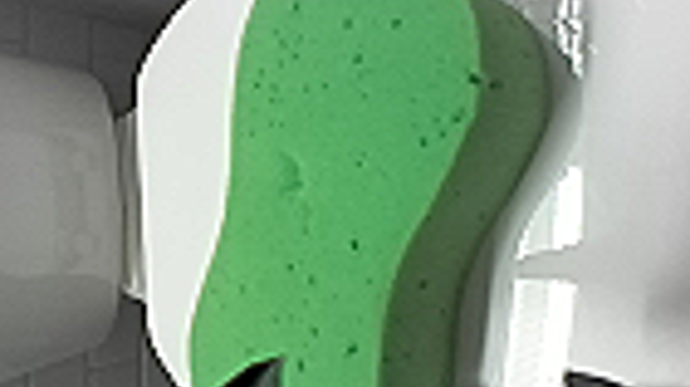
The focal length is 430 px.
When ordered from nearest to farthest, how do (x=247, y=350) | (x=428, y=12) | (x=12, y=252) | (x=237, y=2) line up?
(x=428, y=12), (x=247, y=350), (x=237, y=2), (x=12, y=252)

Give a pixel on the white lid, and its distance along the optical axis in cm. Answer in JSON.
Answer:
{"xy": [178, 183], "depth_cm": 35.0}

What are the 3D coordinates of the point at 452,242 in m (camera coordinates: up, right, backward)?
(-0.018, 0.040, -0.158)

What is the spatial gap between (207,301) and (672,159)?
0.636ft

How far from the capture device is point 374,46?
0.459 ft

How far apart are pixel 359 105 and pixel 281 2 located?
5.7 centimetres

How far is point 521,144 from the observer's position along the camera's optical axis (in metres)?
0.152

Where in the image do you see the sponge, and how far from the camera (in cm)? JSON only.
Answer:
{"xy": [340, 159], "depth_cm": 15.2}

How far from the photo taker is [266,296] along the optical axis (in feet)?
0.590

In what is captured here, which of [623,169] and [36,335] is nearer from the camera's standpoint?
[623,169]

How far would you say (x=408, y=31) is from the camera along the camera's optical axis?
0.433 feet

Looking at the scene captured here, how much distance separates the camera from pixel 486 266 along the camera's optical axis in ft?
0.588

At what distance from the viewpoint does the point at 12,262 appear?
1.307ft

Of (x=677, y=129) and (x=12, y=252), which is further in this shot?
(x=12, y=252)

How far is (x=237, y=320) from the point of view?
0.192 m

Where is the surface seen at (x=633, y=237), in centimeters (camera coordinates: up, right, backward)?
(-1.5, 9.7, -14.5)

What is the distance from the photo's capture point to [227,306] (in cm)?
19.5

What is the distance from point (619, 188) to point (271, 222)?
0.422ft

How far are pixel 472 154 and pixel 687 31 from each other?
79mm
